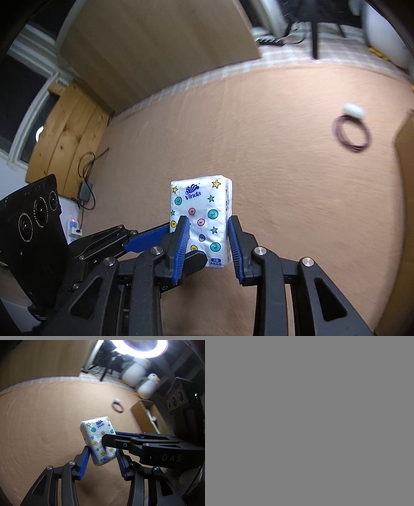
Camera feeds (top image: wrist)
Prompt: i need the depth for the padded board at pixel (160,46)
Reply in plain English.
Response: About 267 mm from the camera.

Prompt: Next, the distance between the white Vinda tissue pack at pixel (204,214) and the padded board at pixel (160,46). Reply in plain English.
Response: approx 386 mm

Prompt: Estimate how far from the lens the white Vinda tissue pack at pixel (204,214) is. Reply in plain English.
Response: 120 mm from the camera.

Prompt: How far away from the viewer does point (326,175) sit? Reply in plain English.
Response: The depth is 138 mm.

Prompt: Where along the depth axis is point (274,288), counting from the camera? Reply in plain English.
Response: Roughly 51 mm.

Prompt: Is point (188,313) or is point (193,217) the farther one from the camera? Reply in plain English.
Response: Farther: point (188,313)

